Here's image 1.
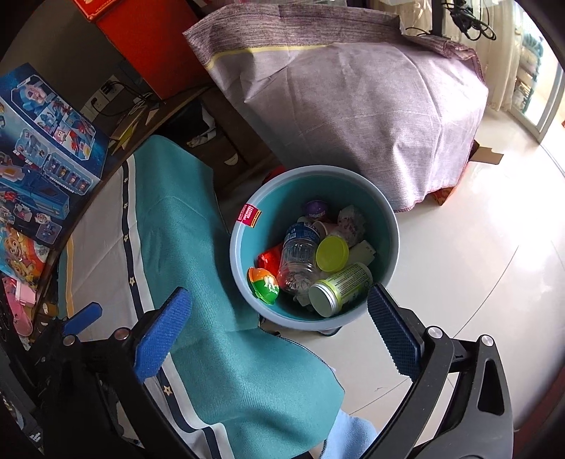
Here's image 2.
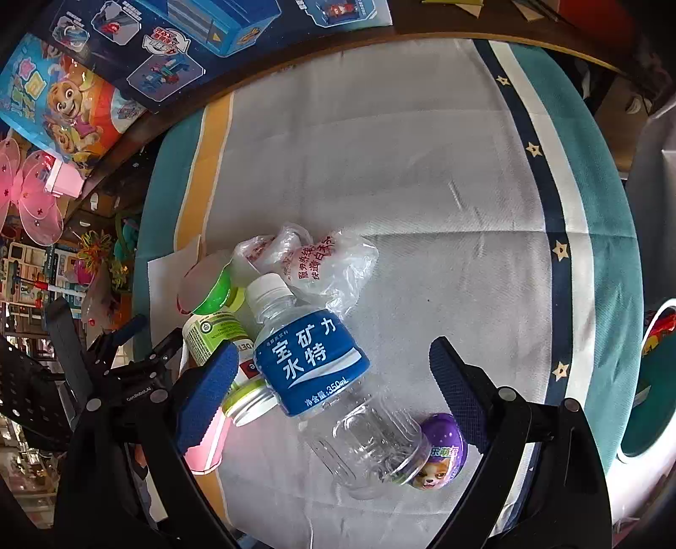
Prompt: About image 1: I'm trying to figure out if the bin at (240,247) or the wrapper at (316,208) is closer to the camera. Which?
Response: the bin

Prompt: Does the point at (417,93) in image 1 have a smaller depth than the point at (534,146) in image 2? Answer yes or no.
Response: no

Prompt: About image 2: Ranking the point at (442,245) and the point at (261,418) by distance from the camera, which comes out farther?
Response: the point at (261,418)

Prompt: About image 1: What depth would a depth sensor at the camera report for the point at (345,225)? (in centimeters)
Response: 33.6 cm

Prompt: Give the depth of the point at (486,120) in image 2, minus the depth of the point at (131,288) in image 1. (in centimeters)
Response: -11.0 cm

